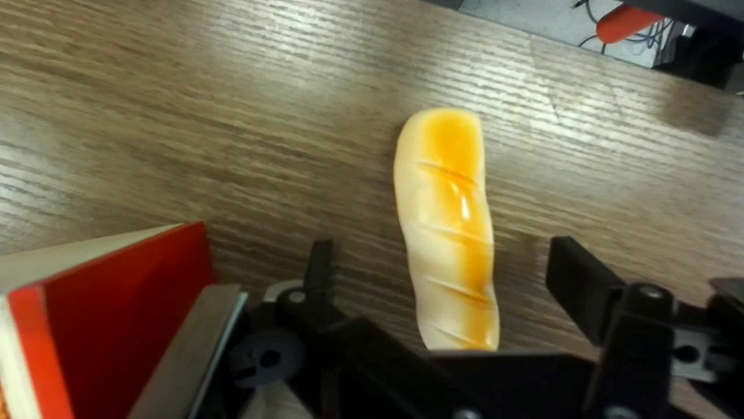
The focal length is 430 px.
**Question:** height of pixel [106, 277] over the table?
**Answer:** 6.3 cm

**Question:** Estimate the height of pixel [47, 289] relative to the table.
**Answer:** 8.0 cm

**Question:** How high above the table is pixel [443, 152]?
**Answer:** 2.2 cm

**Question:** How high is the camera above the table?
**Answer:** 16.5 cm

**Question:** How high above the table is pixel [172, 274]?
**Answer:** 3.1 cm

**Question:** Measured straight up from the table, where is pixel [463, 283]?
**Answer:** 2.4 cm

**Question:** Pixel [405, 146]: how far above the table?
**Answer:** 1.7 cm

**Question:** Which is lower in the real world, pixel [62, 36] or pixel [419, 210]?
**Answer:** pixel [62, 36]

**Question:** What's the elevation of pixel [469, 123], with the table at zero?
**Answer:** 1.9 cm

